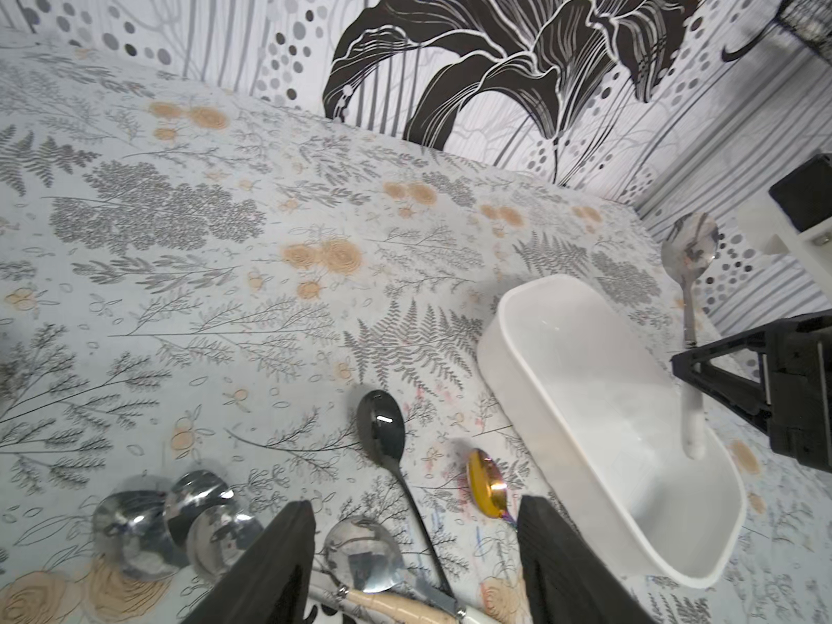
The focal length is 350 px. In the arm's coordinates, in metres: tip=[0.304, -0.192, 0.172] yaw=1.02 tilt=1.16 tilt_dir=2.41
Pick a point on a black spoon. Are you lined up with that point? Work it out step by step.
Black spoon: pixel (380, 427)
Spot straight below the gripper: (313, 564)
Error right in the picture ~ 0.033 m
Error up in the picture ~ 0.076 m
Picture right, in the arm's axes = (cos(yaw), sin(yaw)) = (cos(1.02), sin(1.02)) = (0.523, 0.852)
Picture up, in the arm's axes = (-sin(yaw), cos(yaw)) = (-0.852, 0.523)
Move = error right * picture right + error up * picture up = 0.033 * (0.523, 0.852) + 0.076 * (-0.852, 0.523) = (-0.047, 0.068) m
Target = tip + move = (0.304, -0.192) + (-0.047, 0.068) = (0.257, -0.124) m
Distance to move = sqrt((-0.047)**2 + 0.068**2) = 0.083 m
Lined up (within 0.02 m)? 0.083 >= 0.02, so no
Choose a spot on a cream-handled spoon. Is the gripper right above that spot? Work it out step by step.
Cream-handled spoon: pixel (391, 605)
Spot straight below the gripper: (313, 564)
Error right in the picture ~ 0.051 m
Error up in the picture ~ -0.019 m
Picture right, in the arm's axes = (cos(yaw), sin(yaw)) = (cos(1.02), sin(1.02)) = (0.523, 0.852)
Picture up, in the arm's axes = (-sin(yaw), cos(yaw)) = (-0.852, 0.523)
Move = error right * picture right + error up * picture up = 0.051 * (0.523, 0.852) + (-0.019) * (-0.852, 0.523) = (0.043, 0.034) m
Target = tip + move = (0.304, -0.192) + (0.043, 0.034) = (0.347, -0.158) m
Distance to move = sqrt(0.043**2 + 0.034**2) = 0.055 m
Lined up (within 0.02 m)? 0.055 >= 0.02, so no
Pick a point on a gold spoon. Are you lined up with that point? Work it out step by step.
Gold spoon: pixel (487, 483)
Spot straight below the gripper: (313, 564)
Error right in the picture ~ 0.119 m
Error up in the picture ~ 0.049 m
Picture right, in the arm's axes = (cos(yaw), sin(yaw)) = (cos(1.02), sin(1.02)) = (0.523, 0.852)
Picture up, in the arm's axes = (-sin(yaw), cos(yaw)) = (-0.852, 0.523)
Move = error right * picture right + error up * picture up = 0.119 * (0.523, 0.852) + 0.049 * (-0.852, 0.523) = (0.020, 0.127) m
Target = tip + move = (0.304, -0.192) + (0.020, 0.127) = (0.324, -0.065) m
Distance to move = sqrt(0.020**2 + 0.127**2) = 0.129 m
Lined up (within 0.02 m)? 0.129 >= 0.02, so no
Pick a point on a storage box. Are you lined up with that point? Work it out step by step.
Storage box: pixel (581, 379)
Spot straight below the gripper: (313, 564)
Error right in the picture ~ 0.264 m
Error up in the picture ~ 0.164 m
Picture right, in the arm's axes = (cos(yaw), sin(yaw)) = (cos(1.02), sin(1.02)) = (0.523, 0.852)
Picture up, in the arm's axes = (-sin(yaw), cos(yaw)) = (-0.852, 0.523)
Move = error right * picture right + error up * picture up = 0.264 * (0.523, 0.852) + 0.164 * (-0.852, 0.523) = (-0.002, 0.311) m
Target = tip + move = (0.304, -0.192) + (-0.002, 0.311) = (0.302, 0.119) m
Distance to move = sqrt((-0.002)**2 + 0.311**2) = 0.311 m
Lined up (within 0.02 m)? 0.311 >= 0.02, so no
